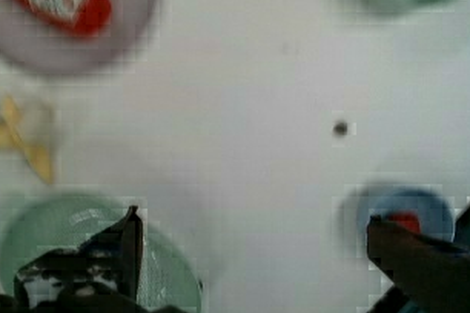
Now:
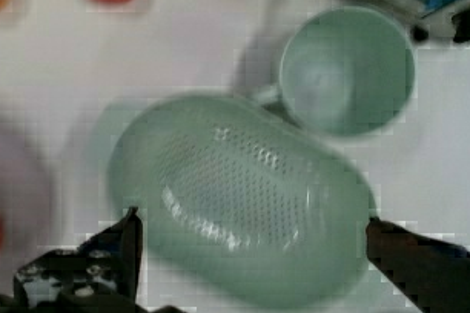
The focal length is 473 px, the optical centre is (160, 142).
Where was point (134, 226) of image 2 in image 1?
on the gripper
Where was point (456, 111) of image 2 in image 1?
out of view
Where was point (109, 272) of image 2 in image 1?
on the gripper
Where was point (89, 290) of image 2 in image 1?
on the gripper
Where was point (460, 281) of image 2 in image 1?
on the gripper
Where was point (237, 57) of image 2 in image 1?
hidden
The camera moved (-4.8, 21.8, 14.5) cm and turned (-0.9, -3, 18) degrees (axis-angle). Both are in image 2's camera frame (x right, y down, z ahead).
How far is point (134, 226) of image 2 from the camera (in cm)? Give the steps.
Same point in image 1: it moves with the camera, so can't triangulate
Depth ~ 14.5 cm
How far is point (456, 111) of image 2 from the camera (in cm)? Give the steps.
Same point in image 1: out of view, so can't triangulate
Depth ~ 46.4 cm
